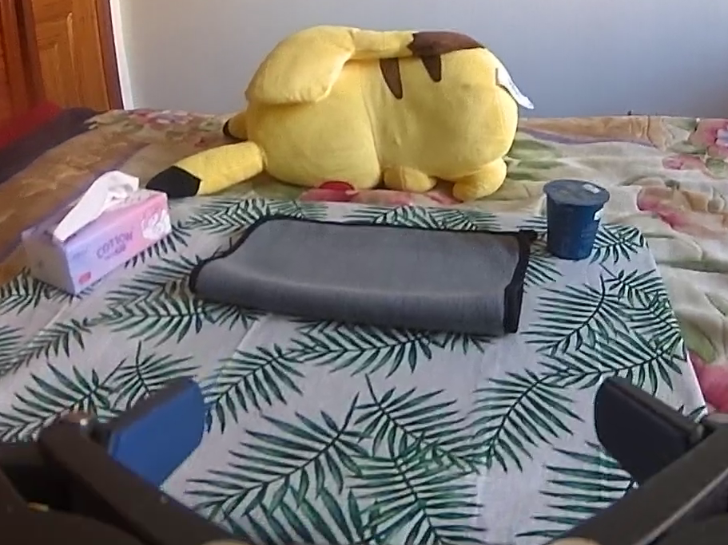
**To slide the dark blue cup until it touches the yellow plush toy, which way, left or right, must the dark blue cup be pushed as seen in the image?**
Left.

**With a dark bar growing down from the image's top, would the dark blue cup stay uncovered longer than the yellow plush toy?**
Yes.

**Would a gripper entering from the left border of the photo reach the pink tissue box located at [73, 262] sooner than one entering from the right border?**
Yes.

**Between the claim that the dark blue cup is further left than the yellow plush toy and the claim that the yellow plush toy is further left than the dark blue cup, which is correct, the first claim or the second claim?**
The second claim.

